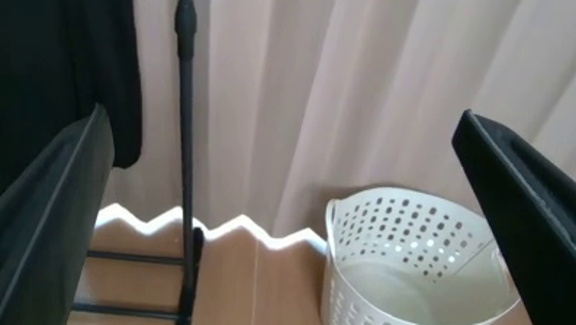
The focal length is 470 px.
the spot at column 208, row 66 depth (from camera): 96.6 centimeters
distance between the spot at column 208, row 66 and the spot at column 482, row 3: 56.1 centimeters
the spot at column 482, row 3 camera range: 93.7 centimeters
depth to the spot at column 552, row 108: 112.6 centimeters
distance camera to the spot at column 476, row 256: 121.1 centimeters
